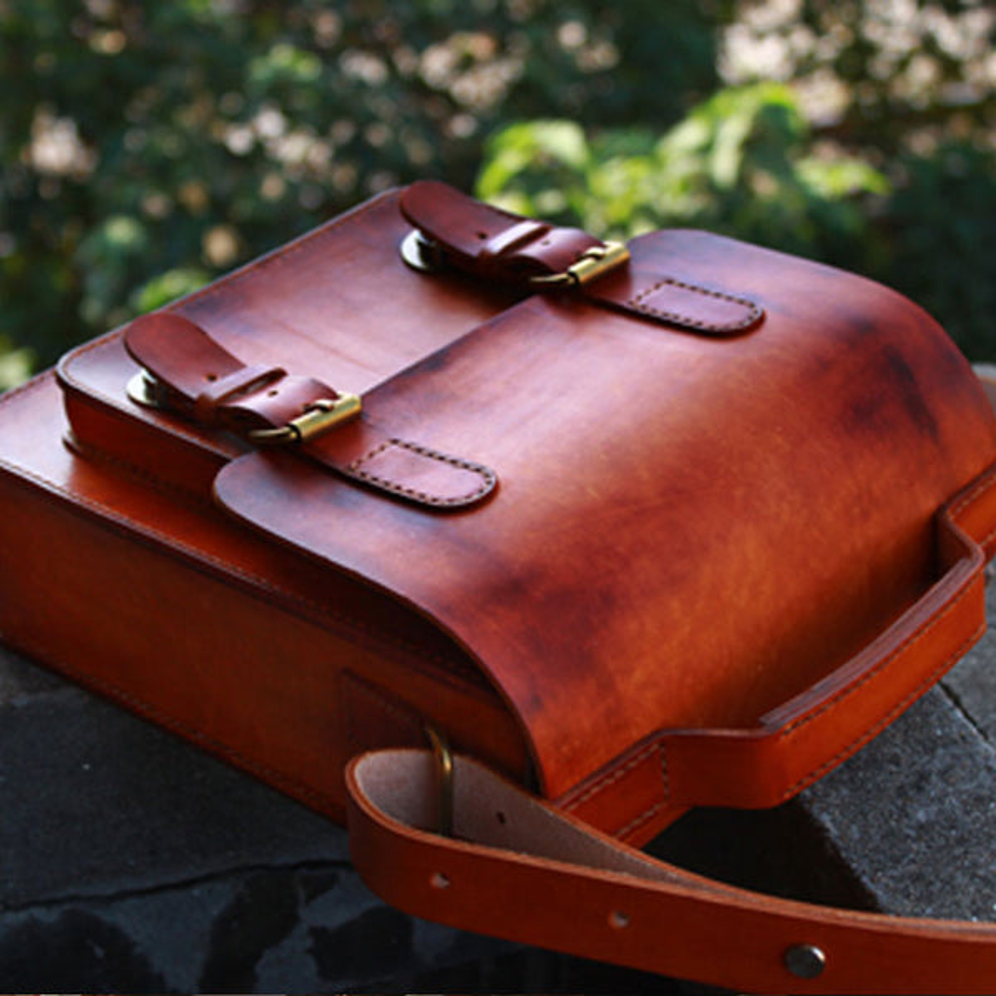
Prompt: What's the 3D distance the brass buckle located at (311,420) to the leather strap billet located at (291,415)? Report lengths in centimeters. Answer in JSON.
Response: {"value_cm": 0.6}

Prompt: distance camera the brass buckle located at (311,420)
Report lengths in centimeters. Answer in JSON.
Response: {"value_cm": 66.4}

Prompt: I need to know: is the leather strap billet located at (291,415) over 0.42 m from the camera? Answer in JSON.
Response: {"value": true}

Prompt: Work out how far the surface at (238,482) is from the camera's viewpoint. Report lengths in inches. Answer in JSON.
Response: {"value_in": 25.7}

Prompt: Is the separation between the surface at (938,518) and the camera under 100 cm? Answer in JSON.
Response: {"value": true}

